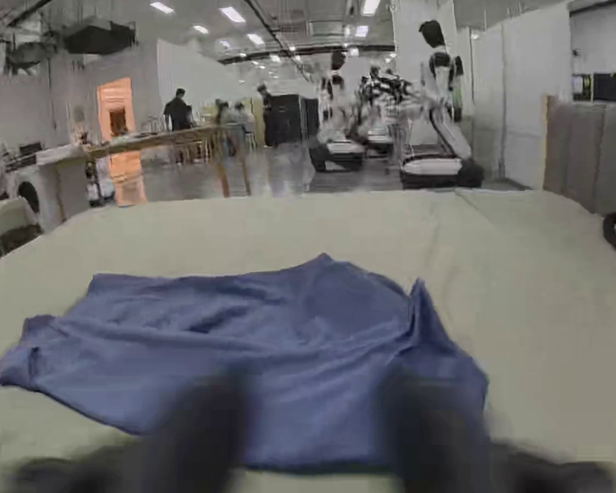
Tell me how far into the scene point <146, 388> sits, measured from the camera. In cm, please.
29.5 centimeters.
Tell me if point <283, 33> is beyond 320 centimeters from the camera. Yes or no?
Yes.
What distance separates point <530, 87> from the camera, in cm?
209.5 centimeters.
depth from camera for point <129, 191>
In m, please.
4.365 meters.
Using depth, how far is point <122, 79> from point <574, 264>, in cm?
832.5 centimeters.
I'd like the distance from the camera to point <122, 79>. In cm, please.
582.6 centimeters.
